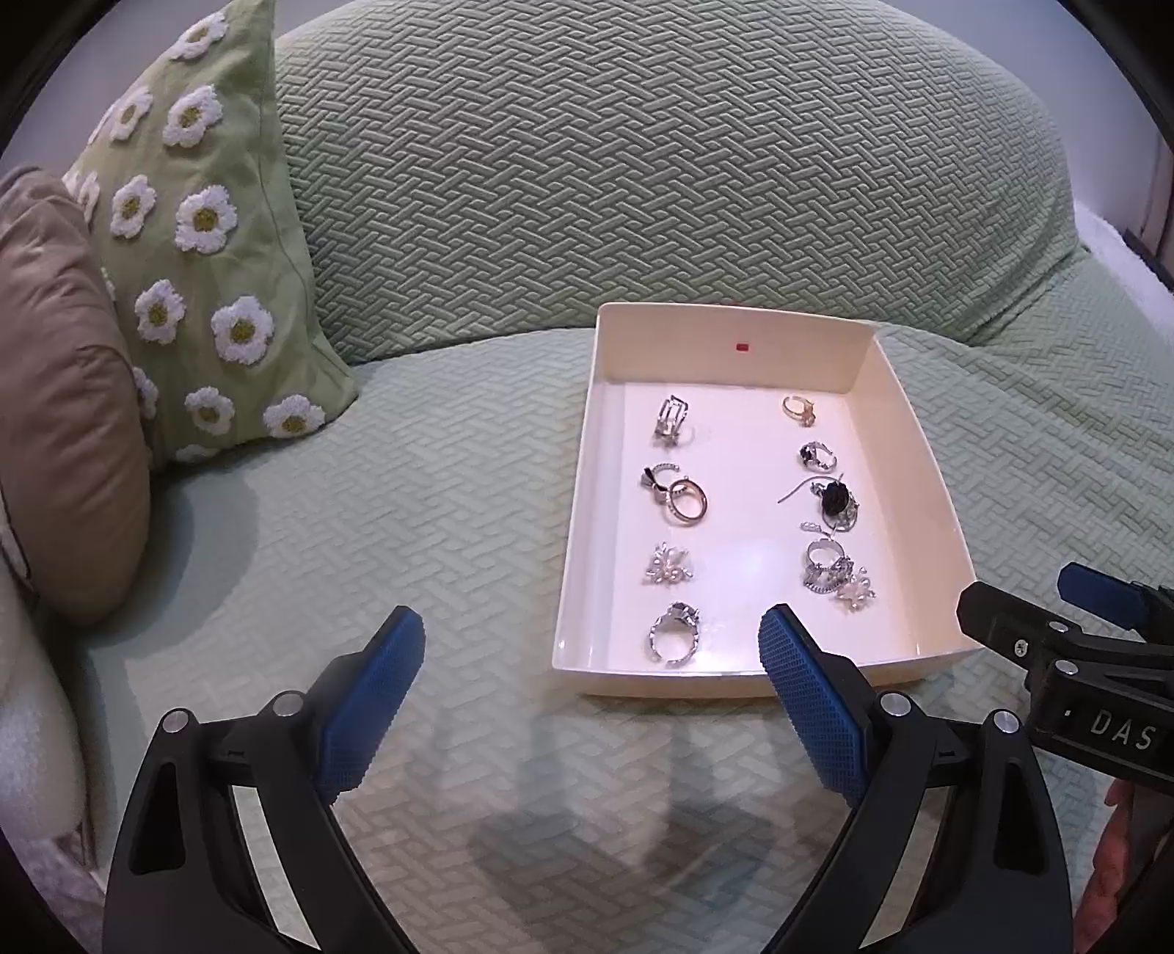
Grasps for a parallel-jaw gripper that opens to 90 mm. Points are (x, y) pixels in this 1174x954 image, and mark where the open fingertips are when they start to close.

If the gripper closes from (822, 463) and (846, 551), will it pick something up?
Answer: Yes

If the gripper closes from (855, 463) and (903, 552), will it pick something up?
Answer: No

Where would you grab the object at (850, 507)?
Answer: [[814, 461], [860, 553]]

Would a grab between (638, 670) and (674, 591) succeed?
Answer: No

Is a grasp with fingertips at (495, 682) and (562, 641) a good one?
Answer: No

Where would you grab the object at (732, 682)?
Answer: [[537, 667], [607, 629]]

